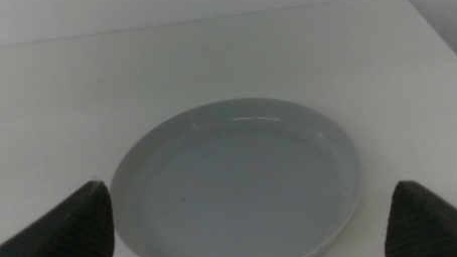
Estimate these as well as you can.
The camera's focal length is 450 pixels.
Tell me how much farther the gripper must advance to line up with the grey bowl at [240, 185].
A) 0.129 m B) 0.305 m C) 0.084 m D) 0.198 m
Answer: D
